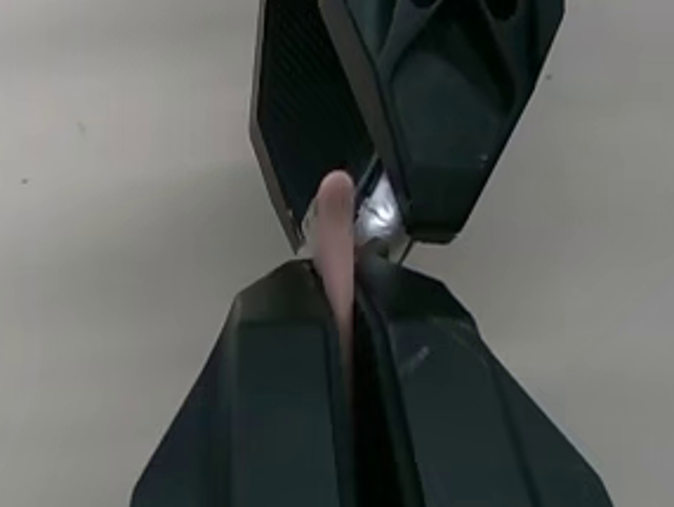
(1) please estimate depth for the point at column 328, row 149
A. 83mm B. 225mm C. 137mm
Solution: C.
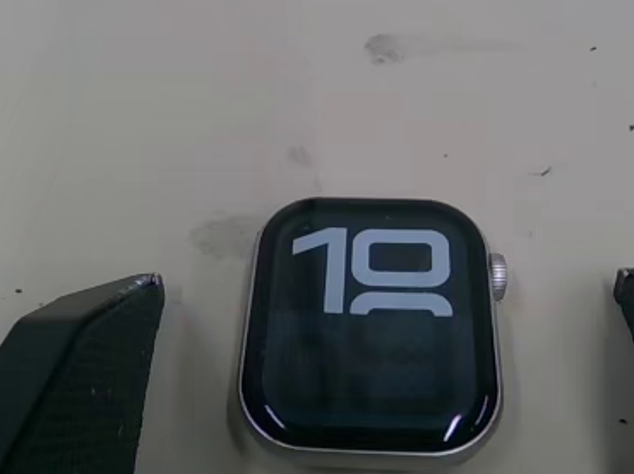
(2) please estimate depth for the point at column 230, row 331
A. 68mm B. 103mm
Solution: B.
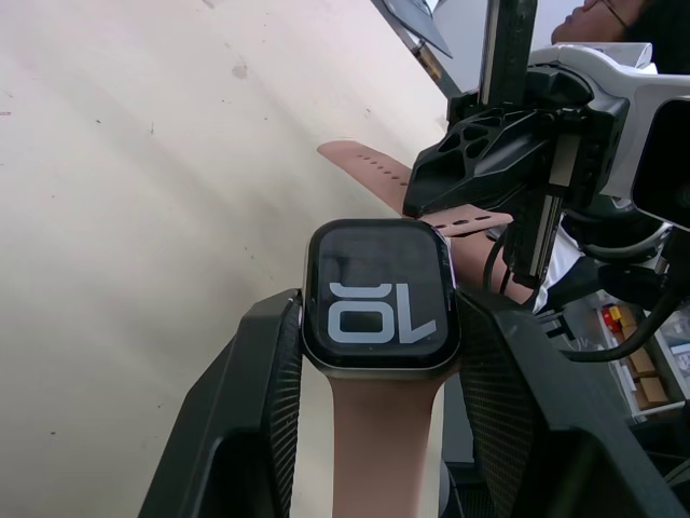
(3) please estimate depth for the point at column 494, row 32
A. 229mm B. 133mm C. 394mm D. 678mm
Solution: B.
